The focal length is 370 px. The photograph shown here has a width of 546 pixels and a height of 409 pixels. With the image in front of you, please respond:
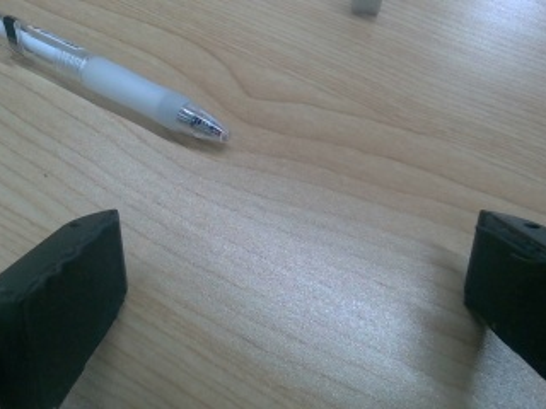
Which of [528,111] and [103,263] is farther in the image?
[528,111]

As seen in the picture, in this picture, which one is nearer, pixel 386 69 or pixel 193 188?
pixel 193 188

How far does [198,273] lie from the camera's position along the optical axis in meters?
0.100

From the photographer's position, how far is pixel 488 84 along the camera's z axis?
13.3 cm

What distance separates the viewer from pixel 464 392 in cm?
8.9

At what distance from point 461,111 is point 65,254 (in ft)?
0.413

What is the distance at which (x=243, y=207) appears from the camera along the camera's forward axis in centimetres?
10.9

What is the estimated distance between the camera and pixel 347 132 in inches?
4.83

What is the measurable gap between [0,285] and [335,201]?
8.3 cm

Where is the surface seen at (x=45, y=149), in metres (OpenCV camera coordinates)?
(-0.074, -0.018, 0.117)

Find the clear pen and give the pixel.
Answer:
(81, 69)

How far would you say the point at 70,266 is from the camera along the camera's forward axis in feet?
0.210

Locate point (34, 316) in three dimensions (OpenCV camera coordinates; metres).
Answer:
(-0.036, 0.017, 0.055)

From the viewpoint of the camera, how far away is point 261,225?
10.7 centimetres

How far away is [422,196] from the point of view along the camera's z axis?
11.2cm

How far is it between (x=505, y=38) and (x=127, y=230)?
6.11 inches

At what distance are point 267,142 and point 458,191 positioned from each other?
60mm

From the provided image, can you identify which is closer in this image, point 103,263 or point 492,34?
point 103,263
